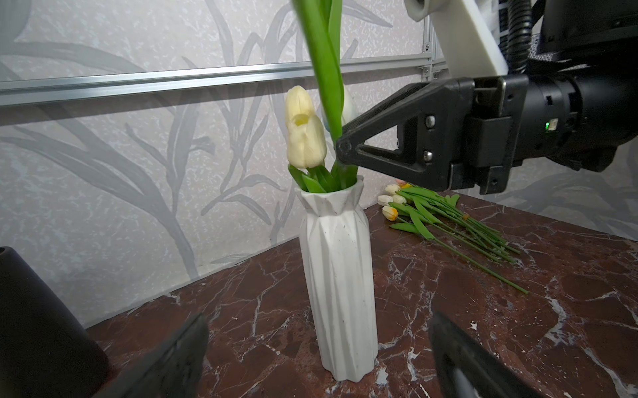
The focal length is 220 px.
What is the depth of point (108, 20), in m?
0.375
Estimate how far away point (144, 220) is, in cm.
47.0
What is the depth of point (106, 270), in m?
0.458
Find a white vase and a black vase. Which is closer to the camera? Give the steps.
White vase: at (335, 231), depth ≈ 21.3 cm
Black vase: at (54, 362), depth ≈ 28.1 cm
Compare the depths: 21.3 < 28.1
Closer to the camera: white vase
